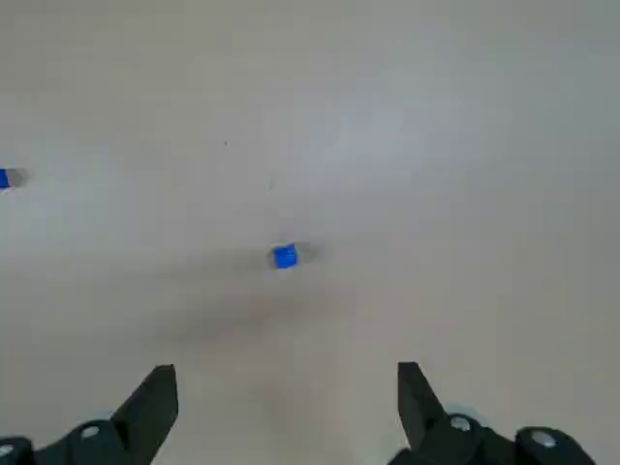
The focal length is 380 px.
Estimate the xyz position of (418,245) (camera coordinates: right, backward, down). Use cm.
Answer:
(18.5, -65.0, 2.0)

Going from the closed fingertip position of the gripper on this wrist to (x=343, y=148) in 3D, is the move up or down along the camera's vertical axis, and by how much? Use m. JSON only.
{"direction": "up", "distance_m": 0.197}

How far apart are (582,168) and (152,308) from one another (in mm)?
778

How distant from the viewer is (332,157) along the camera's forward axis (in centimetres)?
62.9

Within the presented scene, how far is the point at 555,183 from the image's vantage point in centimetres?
63.0

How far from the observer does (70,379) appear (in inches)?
25.96

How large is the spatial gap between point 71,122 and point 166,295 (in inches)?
12.83

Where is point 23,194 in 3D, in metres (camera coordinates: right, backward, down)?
(-0.482, -0.623, -0.067)

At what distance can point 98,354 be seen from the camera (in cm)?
65.6

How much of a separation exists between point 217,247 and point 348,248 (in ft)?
0.743

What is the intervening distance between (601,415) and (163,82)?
0.969m

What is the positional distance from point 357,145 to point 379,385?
42.5 cm

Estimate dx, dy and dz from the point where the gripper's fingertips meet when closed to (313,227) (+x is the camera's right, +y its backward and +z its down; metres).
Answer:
(0.012, -0.491, -0.067)

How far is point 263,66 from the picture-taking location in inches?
23.51

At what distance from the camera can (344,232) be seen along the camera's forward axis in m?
0.645

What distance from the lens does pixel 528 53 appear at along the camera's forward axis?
0.598 meters

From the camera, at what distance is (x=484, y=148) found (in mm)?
618

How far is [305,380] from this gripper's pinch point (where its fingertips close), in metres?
0.558

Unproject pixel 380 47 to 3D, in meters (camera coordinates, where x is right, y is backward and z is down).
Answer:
(0.110, -0.593, -0.296)

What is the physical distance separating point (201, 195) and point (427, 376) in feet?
1.698

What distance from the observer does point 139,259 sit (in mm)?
650

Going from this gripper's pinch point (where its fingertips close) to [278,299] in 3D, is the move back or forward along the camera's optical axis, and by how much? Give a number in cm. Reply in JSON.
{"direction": "forward", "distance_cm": 50.5}
